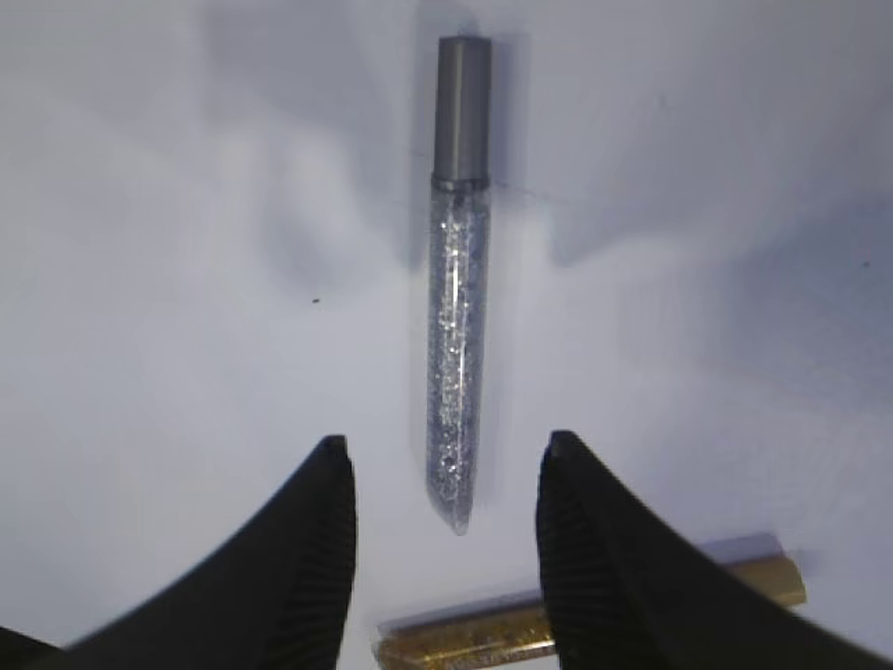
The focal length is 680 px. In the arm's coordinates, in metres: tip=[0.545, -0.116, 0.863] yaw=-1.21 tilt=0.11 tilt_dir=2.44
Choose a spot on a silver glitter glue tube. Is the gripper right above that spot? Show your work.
Silver glitter glue tube: at (455, 323)
Spot straight below the gripper: (459, 309)
Error right in the picture ≈ -0.001 m
Error up in the picture ≈ -0.004 m
Picture right, in the arm's axes = (cos(yaw), sin(yaw)) = (cos(-1.21), sin(-1.21)) = (0.353, -0.936)
Picture up, in the arm's axes = (-sin(yaw), cos(yaw)) = (0.936, 0.353)
Move = error right * picture right + error up * picture up = -0.001 * (0.353, -0.936) + (-0.004) * (0.936, 0.353) = (-0.004, 0.000) m
Target = tip + move = (0.545, -0.116) + (-0.004, 0.000) = (0.541, -0.116) m
Distance to move = sqrt((-0.004)^2 + 0.000^2) = 0.004 m
Lined up (within 0.02 m)? 0.004 < 0.02, so yes
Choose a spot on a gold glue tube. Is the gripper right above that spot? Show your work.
Gold glue tube: at (500, 637)
Spot straight below the gripper: (459, 309)
Error right in the picture ≈ 0.015 m
Error up in the picture ≈ -0.108 m
Picture right, in the arm's axes = (cos(yaw), sin(yaw)) = (cos(-1.21), sin(-1.21)) = (0.353, -0.936)
Picture up, in the arm's axes = (-sin(yaw), cos(yaw)) = (0.936, 0.353)
Move = error right * picture right + error up * picture up = 0.015 * (0.353, -0.936) + (-0.108) * (0.936, 0.353) = (-0.096, -0.052) m
Target = tip + move = (0.545, -0.116) + (-0.096, -0.052) = (0.449, -0.168) m
Distance to move = sqrt((-0.096)^2 + (-0.052)^2) = 0.109 m
Lined up (within 0.02 m)? 0.109 >= 0.02, so no
